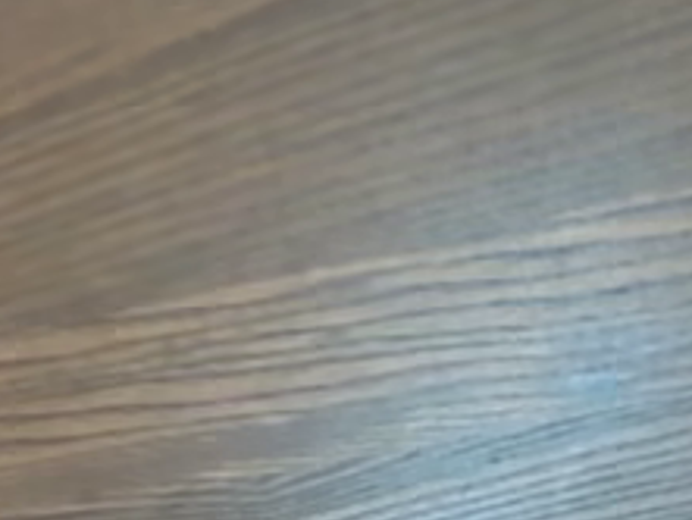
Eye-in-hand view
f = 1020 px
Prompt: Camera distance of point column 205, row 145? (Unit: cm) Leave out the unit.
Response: 41.6

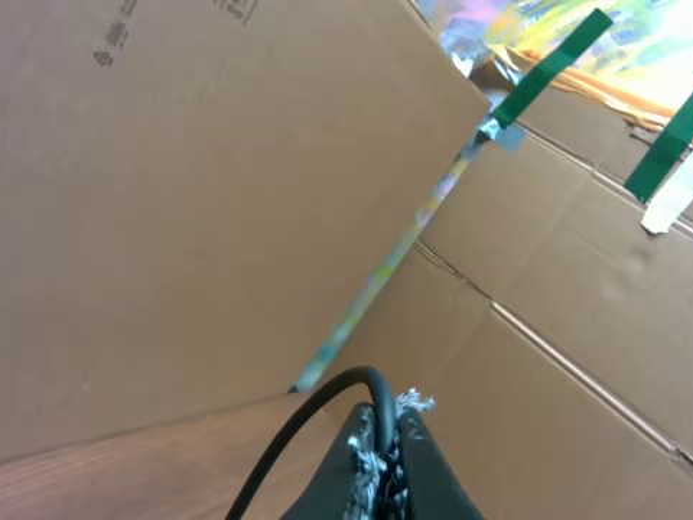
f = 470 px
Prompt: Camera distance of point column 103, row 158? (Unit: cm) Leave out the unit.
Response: 47.9

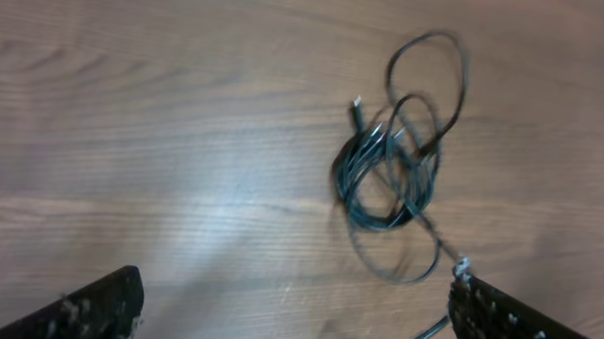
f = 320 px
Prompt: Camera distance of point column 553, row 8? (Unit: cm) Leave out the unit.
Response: 55.8

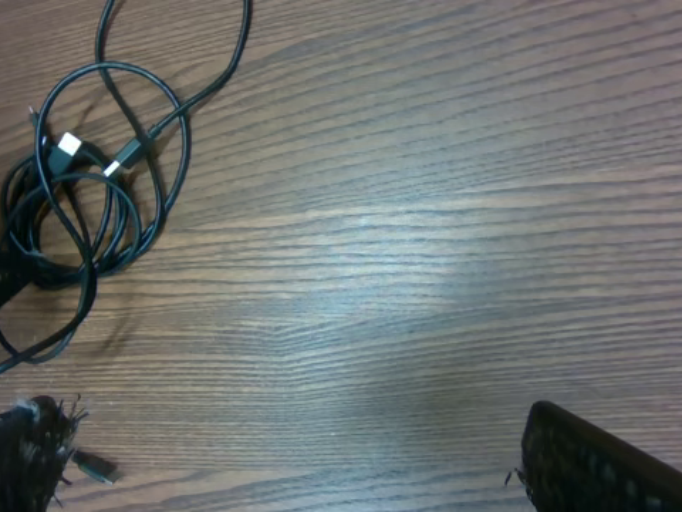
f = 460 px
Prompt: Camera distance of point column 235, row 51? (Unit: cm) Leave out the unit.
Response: 31.9

